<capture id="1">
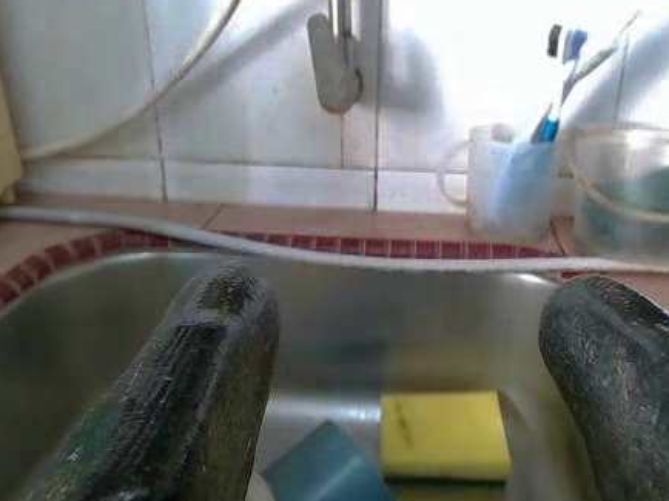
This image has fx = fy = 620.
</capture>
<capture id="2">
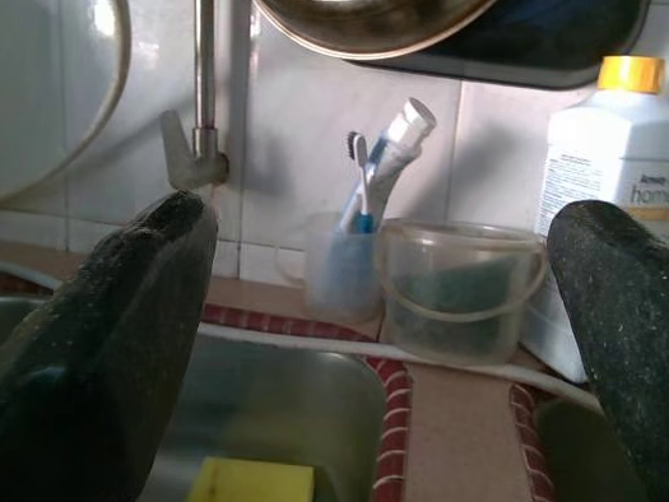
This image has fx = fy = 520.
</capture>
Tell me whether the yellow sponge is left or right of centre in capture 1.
right
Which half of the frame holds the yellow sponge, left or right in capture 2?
left
